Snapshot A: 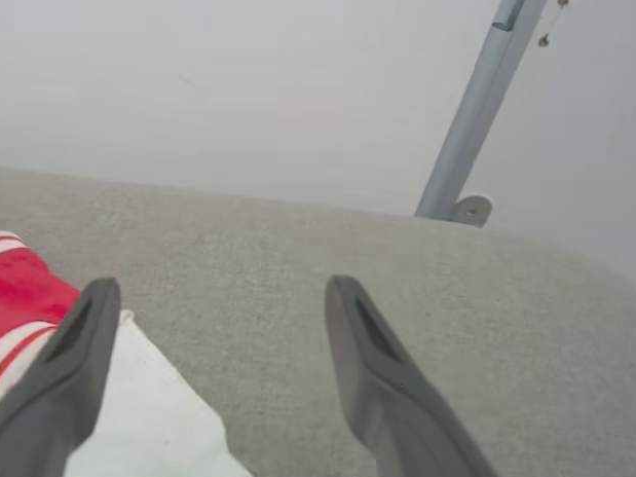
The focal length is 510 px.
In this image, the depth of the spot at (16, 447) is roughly 0.066 m.
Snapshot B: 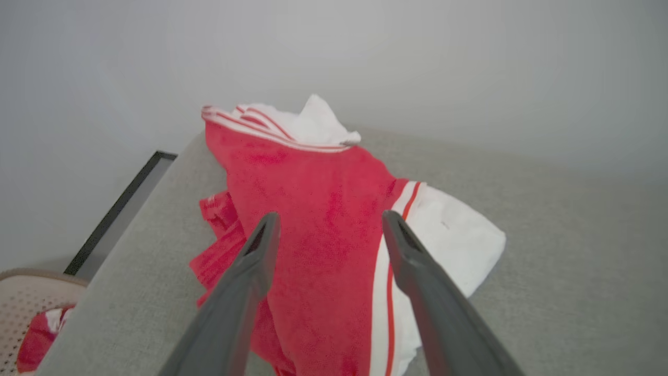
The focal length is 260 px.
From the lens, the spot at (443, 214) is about 0.234 m away.
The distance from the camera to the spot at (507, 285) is 0.219 m.
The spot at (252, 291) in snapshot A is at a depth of 0.291 m.
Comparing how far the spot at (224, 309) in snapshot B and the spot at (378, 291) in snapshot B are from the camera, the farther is the spot at (378, 291) in snapshot B.
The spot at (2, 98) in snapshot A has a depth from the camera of 0.416 m.
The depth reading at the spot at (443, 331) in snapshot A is 0.307 m.
